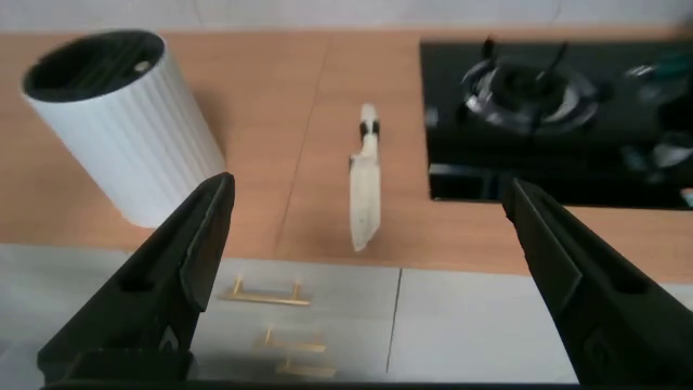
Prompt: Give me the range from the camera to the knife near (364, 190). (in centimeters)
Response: I'd estimate 48.1cm.

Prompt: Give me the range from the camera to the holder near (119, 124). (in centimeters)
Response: I'd estimate 34.4cm.

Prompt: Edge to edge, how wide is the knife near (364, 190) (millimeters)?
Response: Looks like 42mm.

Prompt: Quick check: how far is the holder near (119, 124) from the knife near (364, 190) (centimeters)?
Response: 28.9cm or so.

